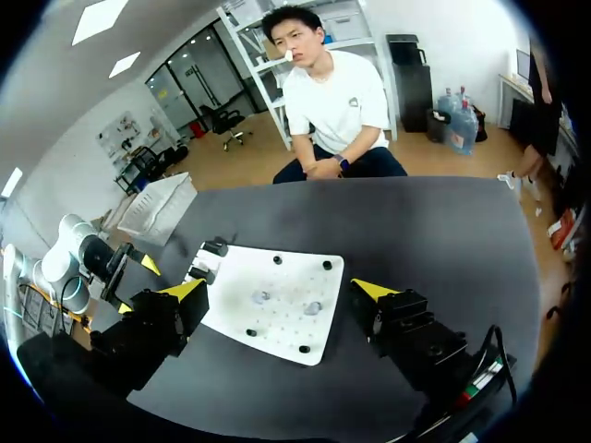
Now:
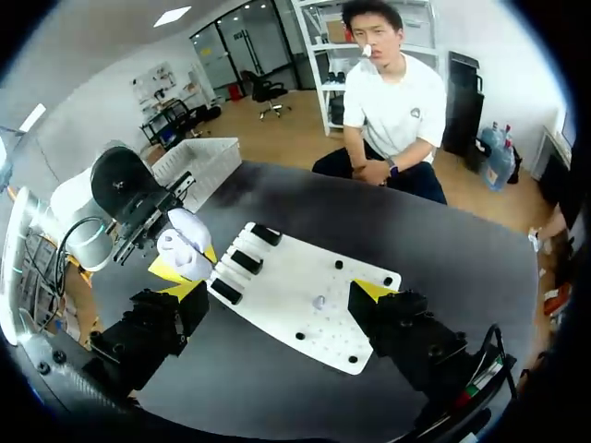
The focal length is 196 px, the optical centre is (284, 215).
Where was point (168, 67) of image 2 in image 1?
[130, 116]
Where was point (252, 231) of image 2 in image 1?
[204, 248]
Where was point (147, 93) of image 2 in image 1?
[114, 145]
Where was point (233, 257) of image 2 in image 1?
[190, 274]
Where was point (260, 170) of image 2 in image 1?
[214, 195]
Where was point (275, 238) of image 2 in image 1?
[220, 249]
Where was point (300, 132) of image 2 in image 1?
[264, 153]
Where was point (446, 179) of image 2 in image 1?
[415, 159]
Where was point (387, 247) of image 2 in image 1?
[325, 233]
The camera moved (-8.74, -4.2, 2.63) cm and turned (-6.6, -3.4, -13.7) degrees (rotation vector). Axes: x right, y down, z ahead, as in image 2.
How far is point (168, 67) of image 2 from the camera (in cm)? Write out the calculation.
Match in image 1: (130, 116)
Lens distortion: too large to triangulate
Depth ≈ 259.9 cm
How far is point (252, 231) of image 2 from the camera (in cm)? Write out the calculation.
Match in image 1: (204, 248)
Lens distortion: too large to triangulate
Depth ≈ 34.6 cm
